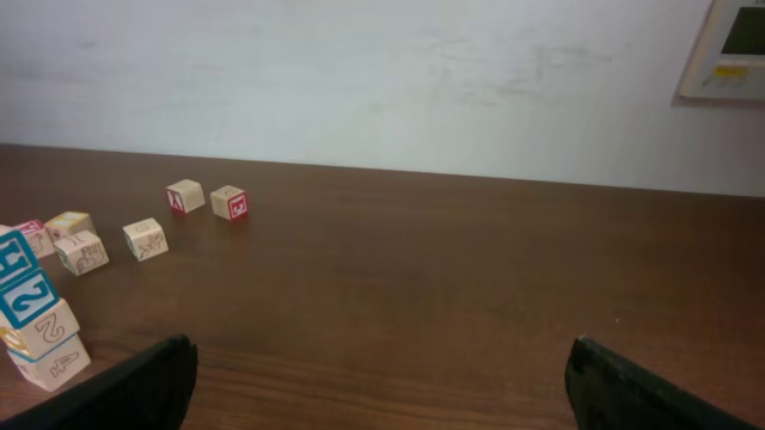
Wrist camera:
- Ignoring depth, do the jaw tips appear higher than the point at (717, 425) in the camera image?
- Yes.
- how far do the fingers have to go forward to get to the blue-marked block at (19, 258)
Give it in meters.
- Something like 0.128 m.
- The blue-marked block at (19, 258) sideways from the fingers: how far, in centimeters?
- 22.0 cm to the left.
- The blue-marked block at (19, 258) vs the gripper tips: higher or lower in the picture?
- In the picture, the blue-marked block at (19, 258) appears higher than the gripper tips.
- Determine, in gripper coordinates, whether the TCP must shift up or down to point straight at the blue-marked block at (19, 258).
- Move down.
